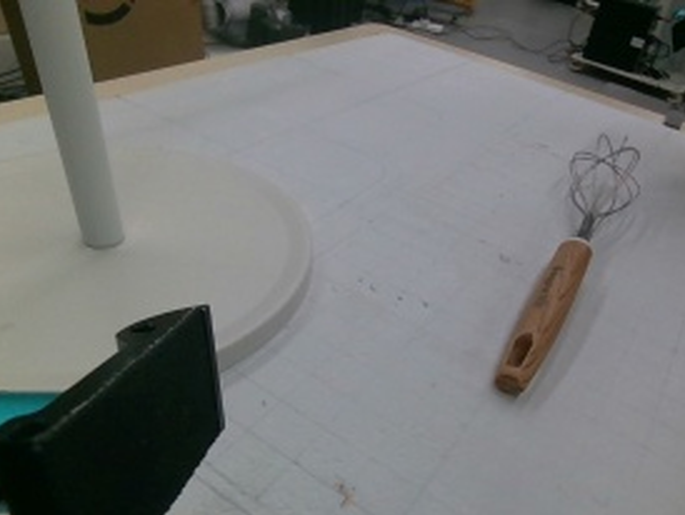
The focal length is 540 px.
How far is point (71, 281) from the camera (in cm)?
25.0
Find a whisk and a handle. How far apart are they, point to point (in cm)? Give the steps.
Whisk: at (603, 186), depth ≈ 47.7 cm
Handle: at (551, 298), depth ≈ 29.2 cm
Difference in the image plane ≈ 13.4 cm
Depth difference = 47.7 - 29.2 = 18.5 cm
Distance = sqrt(difference in the image plane^2 + depth difference^2) = sqrt(13.4^2 + 18.5^2) = 22.8 cm
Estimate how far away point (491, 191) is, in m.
0.428
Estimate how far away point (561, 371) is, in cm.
27.6
